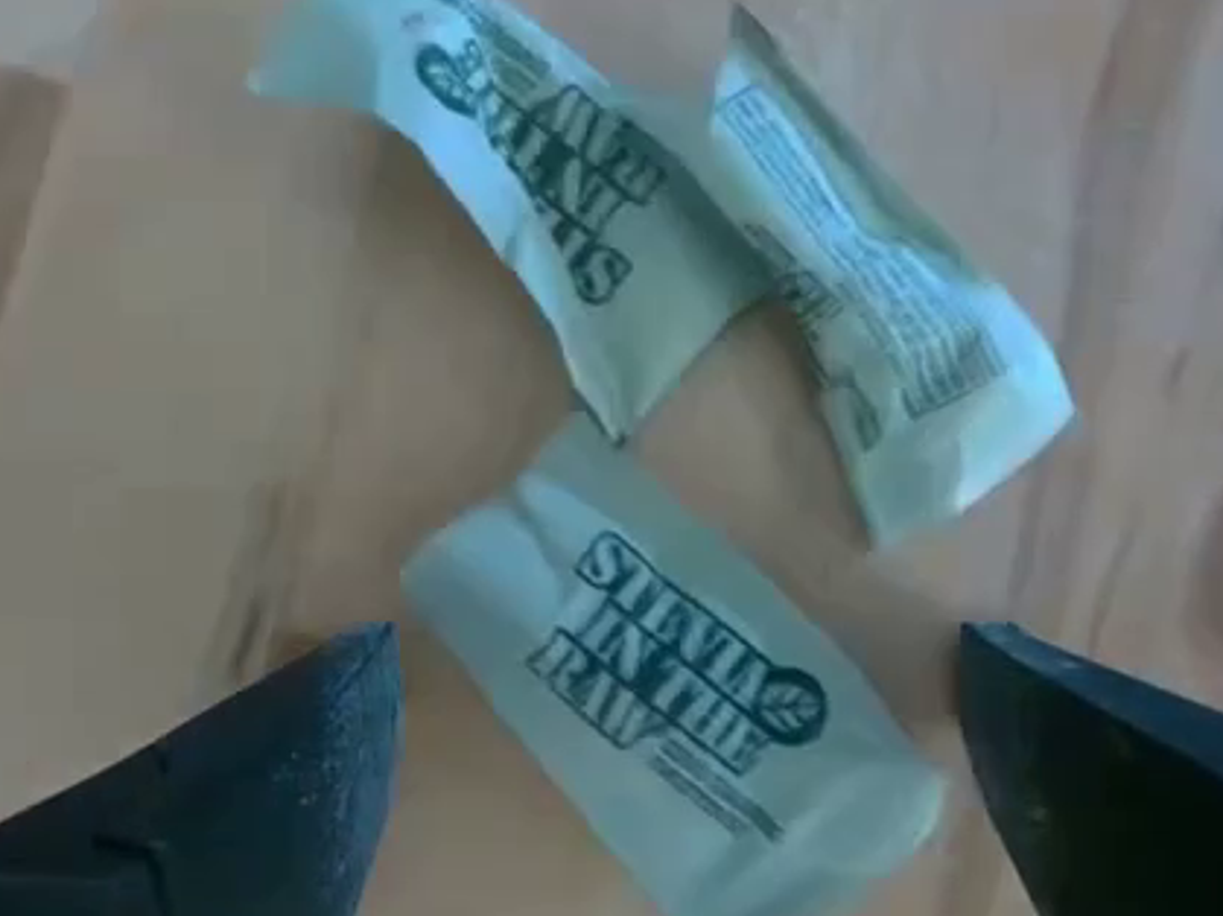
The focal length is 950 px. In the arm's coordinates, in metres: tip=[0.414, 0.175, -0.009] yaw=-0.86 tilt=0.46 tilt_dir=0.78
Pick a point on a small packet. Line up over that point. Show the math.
Small packet: at (687, 701)
Going straight down, the gripper lands at: (691, 657)
Gap right in the image: about -0.001 m
Gap up in the image: about -0.003 m
Image right, in the arm's axes = (cos(yaw), sin(yaw)) = (cos(-0.86), sin(-0.86)) = (0.652, -0.758)
Image up, in the arm's axes = (-sin(yaw), cos(yaw)) = (0.758, 0.652)
Move = gap right * image right + gap up * image up = -0.001 * (0.652, -0.758) + (-0.003) * (0.758, 0.652) = (-0.003, -0.001) m
Goal = tip + move = (0.414, 0.175) + (-0.003, -0.001) = (0.411, 0.174) m
Distance to move = sqrt((-0.003)^2 + (-0.001)^2) = 0.003 m
Lined up already (within 0.02 m)? 0.003 < 0.02, so yes
